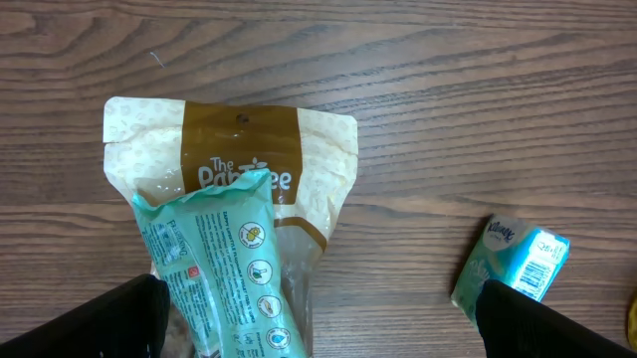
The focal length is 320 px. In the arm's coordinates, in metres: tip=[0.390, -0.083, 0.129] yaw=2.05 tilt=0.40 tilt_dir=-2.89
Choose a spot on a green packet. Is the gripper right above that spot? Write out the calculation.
Green packet: pixel (209, 235)
Going straight down, the gripper lands at: (301, 223)
Offset right in the image ≈ -0.047 m
Offset up in the image ≈ 0.002 m
Image right, in the arm's axes = (cos(yaw), sin(yaw)) = (cos(2.05), sin(2.05)) = (-0.461, 0.887)
Image up, in the arm's axes = (-sin(yaw), cos(yaw)) = (-0.887, -0.461)
Move = offset right · image right + offset up · image up = -0.047 · (-0.461, 0.887) + 0.002 · (-0.887, -0.461) = (0.020, -0.043) m
Goal = tip + move = (0.390, -0.083) + (0.020, -0.043) = (0.410, -0.126) m
Length of the move = √(0.020² + (-0.043)²) = 0.047 m
Lined up (within 0.02 m)? 0.047 ≥ 0.02, so no
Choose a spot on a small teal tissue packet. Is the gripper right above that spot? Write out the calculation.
Small teal tissue packet: pixel (519, 255)
Going straight down, the gripper lands at: (301, 223)
Offset right in the image ≈ 0.131 m
Offset up in the image ≈ -0.017 m
Image right, in the arm's axes = (cos(yaw), sin(yaw)) = (cos(2.05), sin(2.05)) = (-0.461, 0.887)
Image up, in the arm's axes = (-sin(yaw), cos(yaw)) = (-0.887, -0.461)
Move = offset right · image right + offset up · image up = 0.131 · (-0.461, 0.887) + (-0.017) · (-0.887, -0.461) = (-0.045, 0.124) m
Goal = tip + move = (0.390, -0.083) + (-0.045, 0.124) = (0.345, 0.041) m
Length of the move = √((-0.045)² + 0.124²) = 0.132 m
Lined up (within 0.02 m)? 0.132 ≥ 0.02, so no
